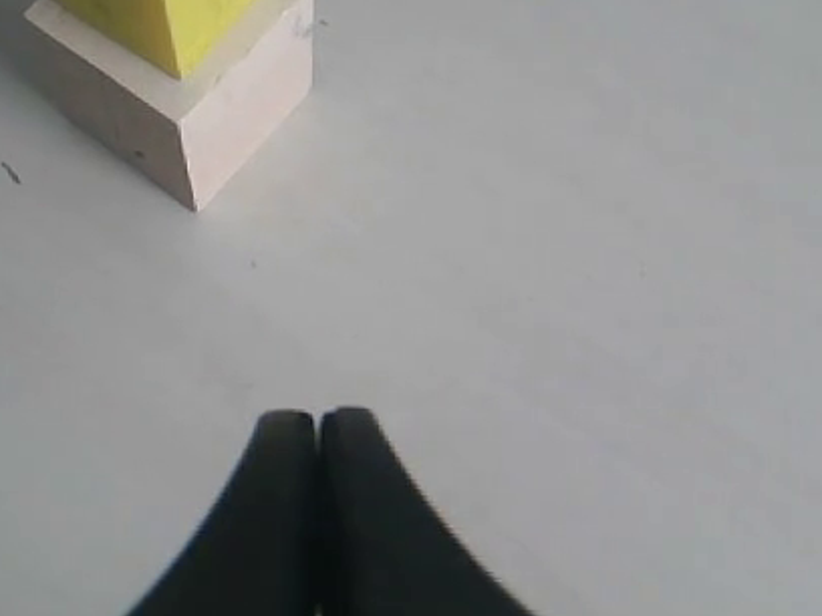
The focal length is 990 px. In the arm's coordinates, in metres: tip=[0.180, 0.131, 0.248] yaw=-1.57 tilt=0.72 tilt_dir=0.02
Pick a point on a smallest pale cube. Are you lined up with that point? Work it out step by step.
Smallest pale cube: pixel (190, 131)
Where the gripper would land if it went straight down: (305, 556)
Error right in the picture ≈ -0.046 m
Error up in the picture ≈ 0.147 m
Picture right, in the arm's axes = (cos(yaw), sin(yaw)) = (cos(-1.57), sin(-1.57)) = (0.001, -1.000)
Picture up, in the arm's axes = (-sin(yaw), cos(yaw)) = (1.000, 0.001)
Move = error right × picture right + error up × picture up = -0.046 × (0.001, -1.000) + 0.147 × (1.000, 0.001) = (0.147, 0.046) m
Target = tip + move = (0.180, 0.131) + (0.147, 0.046) = (0.327, 0.177) m
Distance to move = √(0.147² + 0.046²) = 0.154 m
Lined up (within 0.02 m)? 0.154 ≥ 0.02, so no
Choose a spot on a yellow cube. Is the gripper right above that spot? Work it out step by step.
Yellow cube: pixel (168, 11)
Where the gripper would land if it went straight down: (305, 556)
Error right in the picture ≈ -0.049 m
Error up in the picture ≈ 0.166 m
Picture right, in the arm's axes = (cos(yaw), sin(yaw)) = (cos(-1.57), sin(-1.57)) = (0.001, -1.000)
Picture up, in the arm's axes = (-sin(yaw), cos(yaw)) = (1.000, 0.001)
Move = error right × picture right + error up × picture up = -0.049 × (0.001, -1.000) + 0.166 × (1.000, 0.001) = (0.166, 0.049) m
Target = tip + move = (0.180, 0.131) + (0.166, 0.049) = (0.346, 0.180) m
Distance to move = √(0.166² + 0.049²) = 0.173 m
Lined up (within 0.02 m)? 0.173 ≥ 0.02, so no
